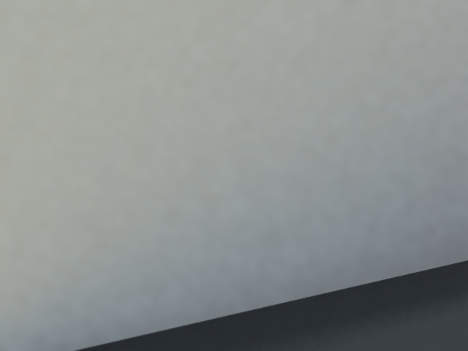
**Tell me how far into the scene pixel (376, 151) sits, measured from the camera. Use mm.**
~403mm

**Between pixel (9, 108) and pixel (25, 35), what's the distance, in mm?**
~18mm

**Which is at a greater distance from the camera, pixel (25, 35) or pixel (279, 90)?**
pixel (279, 90)

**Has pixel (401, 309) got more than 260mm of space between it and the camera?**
yes

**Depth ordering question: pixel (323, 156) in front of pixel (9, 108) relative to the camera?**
no

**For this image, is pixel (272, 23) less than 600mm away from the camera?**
yes

